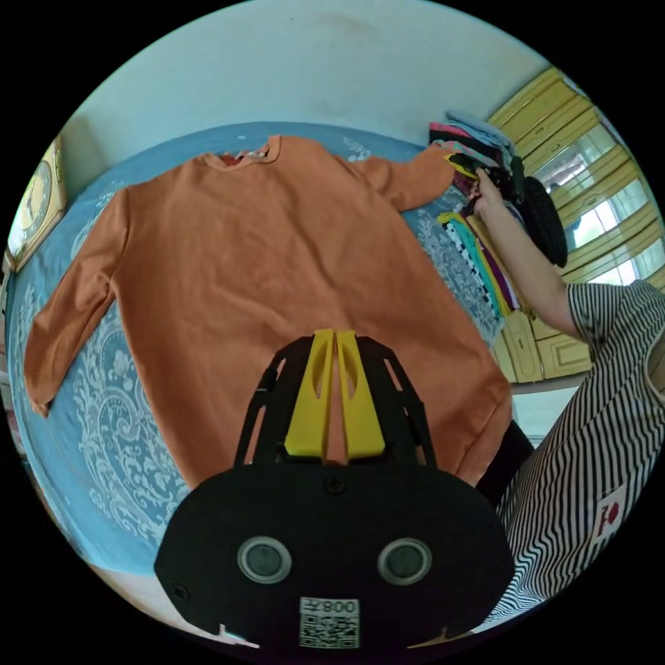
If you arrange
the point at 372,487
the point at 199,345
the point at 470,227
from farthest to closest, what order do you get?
the point at 470,227
the point at 199,345
the point at 372,487

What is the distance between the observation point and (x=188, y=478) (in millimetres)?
181

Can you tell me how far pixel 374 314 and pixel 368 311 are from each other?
13 mm

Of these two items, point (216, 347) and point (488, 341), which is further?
point (488, 341)

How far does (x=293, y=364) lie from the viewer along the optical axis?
0.095 meters

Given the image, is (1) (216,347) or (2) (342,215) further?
(2) (342,215)

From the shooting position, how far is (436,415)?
0.342 m

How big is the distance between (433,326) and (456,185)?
0.982 metres

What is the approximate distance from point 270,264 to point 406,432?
0.323 metres

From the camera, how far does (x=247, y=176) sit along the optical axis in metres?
0.324

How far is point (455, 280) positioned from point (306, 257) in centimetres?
41.6

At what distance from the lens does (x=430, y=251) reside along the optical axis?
1.533 ft

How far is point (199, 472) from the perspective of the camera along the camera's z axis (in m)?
0.193

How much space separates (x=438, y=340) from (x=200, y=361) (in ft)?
1.442

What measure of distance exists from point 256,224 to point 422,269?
369 mm

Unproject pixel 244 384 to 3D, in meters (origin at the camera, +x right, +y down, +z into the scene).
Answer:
(-0.134, 0.064, 0.261)

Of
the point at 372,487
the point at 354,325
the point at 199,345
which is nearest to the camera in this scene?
the point at 372,487

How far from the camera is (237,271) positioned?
11.36 inches

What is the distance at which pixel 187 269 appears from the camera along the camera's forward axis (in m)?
0.261

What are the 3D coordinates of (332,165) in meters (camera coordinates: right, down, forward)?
(-0.008, -0.455, 0.390)

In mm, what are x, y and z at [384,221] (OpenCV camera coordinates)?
(112, -276, 398)

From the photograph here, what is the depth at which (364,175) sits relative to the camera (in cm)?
41.3

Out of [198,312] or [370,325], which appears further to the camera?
[370,325]
